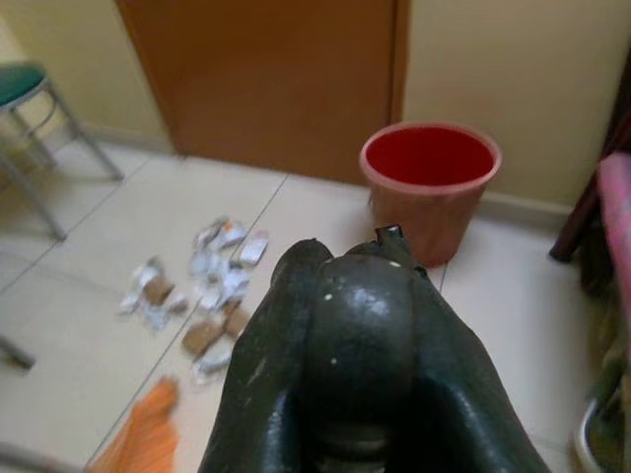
<question>Between the point at column 425, row 375 and the scraps at column 197, row 286, what's closest to the camera?</question>
<answer>the point at column 425, row 375</answer>
<question>Between the point at column 133, row 279 and the point at column 414, row 24, what's closest to the camera?</question>
<answer>the point at column 414, row 24</answer>
<question>Between the point at column 304, row 316 and the point at column 601, row 128, what's closest to the camera?</question>
<answer>the point at column 304, row 316</answer>
<question>I want to know how far the point at column 525, row 283 is from the camera. A rough figure will do.</question>
<answer>954 millimetres</answer>
<question>Checking: how far is the point at column 455, row 125 from my camera right now? A rough figure will do.</question>
<answer>954 millimetres</answer>
<question>How much is the distance from the point at column 525, row 283 to the point at column 455, row 125? A rough figure will do.</question>
<answer>410 millimetres</answer>
